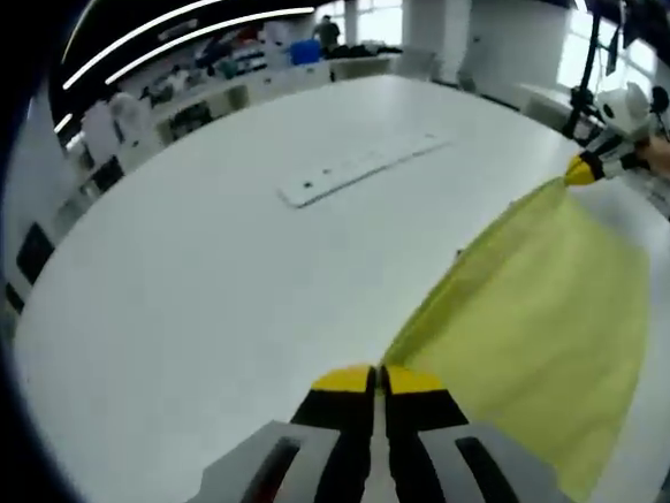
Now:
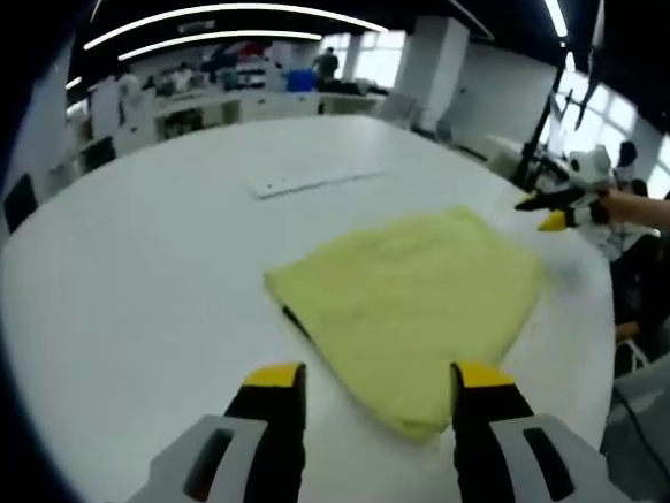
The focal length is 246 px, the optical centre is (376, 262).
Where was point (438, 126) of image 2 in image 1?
[458, 76]
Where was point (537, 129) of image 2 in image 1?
[583, 77]
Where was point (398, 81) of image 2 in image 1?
[406, 36]
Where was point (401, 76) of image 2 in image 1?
[408, 32]
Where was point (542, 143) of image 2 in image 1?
[592, 92]
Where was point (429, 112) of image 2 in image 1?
[446, 63]
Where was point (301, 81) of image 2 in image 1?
[305, 52]
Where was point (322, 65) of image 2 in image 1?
[323, 33]
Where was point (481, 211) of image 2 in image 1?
hidden
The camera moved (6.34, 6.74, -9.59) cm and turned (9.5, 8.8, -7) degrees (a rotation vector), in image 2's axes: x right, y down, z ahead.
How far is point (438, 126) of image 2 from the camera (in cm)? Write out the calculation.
Same point in image 1: (458, 76)
Lens distortion: too large to triangulate
Depth by eye: about 325.7 cm
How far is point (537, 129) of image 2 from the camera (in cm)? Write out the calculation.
Same point in image 1: (583, 77)
Lens distortion: too large to triangulate
Depth by eye: about 71.7 cm
